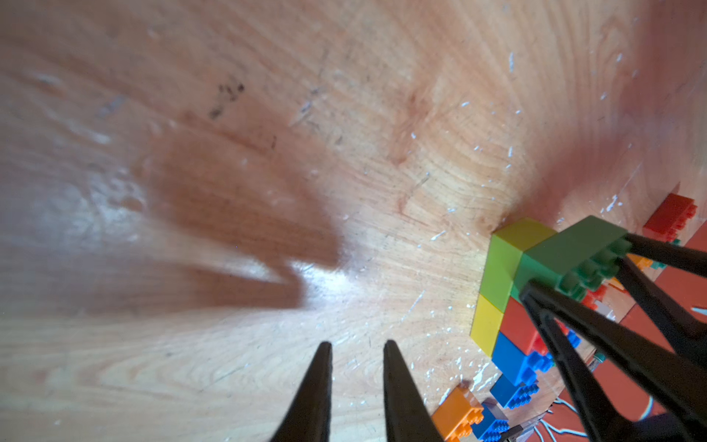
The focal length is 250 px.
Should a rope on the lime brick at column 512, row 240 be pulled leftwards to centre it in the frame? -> yes
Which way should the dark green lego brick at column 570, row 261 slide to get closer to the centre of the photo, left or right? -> left
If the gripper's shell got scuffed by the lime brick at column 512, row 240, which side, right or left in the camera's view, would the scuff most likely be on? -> right
